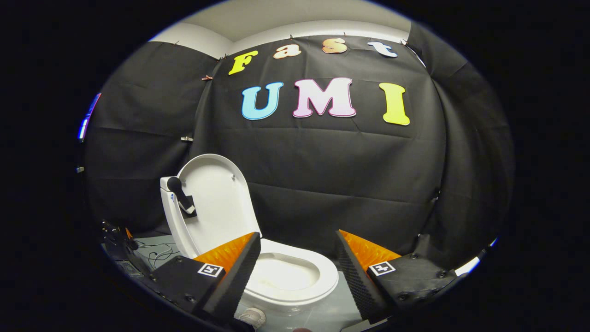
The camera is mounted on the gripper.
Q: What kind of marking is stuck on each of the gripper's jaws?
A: a small black and white square marker
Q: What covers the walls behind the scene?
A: black cloth
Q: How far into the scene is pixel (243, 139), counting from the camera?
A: From the viewpoint of this photo, pixel (243, 139) is 94.0 centimetres away.
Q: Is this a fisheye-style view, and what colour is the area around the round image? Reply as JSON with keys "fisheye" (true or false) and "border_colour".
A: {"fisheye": true, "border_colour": "black"}
